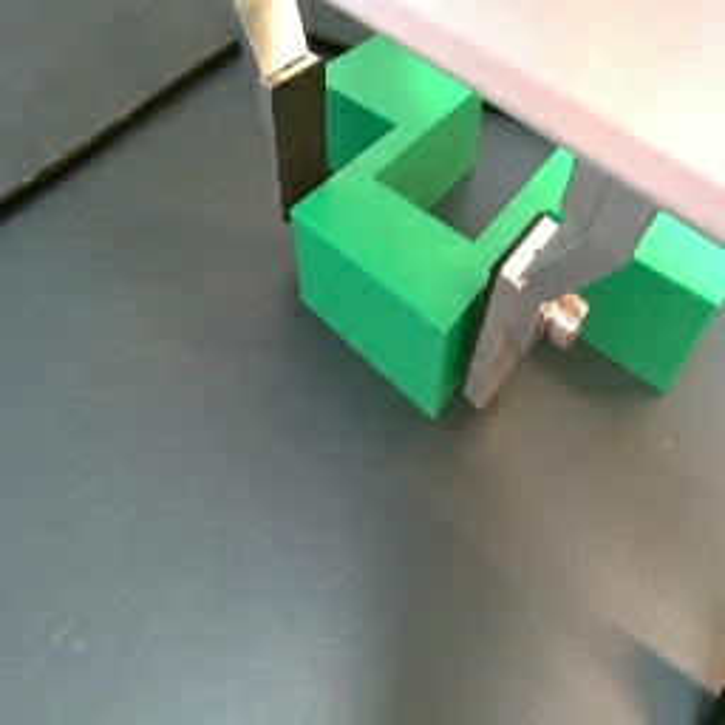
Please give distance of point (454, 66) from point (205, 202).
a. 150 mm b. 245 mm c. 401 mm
a. 150 mm

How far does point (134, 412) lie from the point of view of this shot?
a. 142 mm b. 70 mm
a. 142 mm

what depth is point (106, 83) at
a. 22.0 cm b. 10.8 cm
a. 22.0 cm

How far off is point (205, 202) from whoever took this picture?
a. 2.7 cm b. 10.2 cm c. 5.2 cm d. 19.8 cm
d. 19.8 cm

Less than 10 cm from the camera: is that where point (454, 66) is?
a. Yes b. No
a. Yes

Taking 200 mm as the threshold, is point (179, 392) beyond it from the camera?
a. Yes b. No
b. No

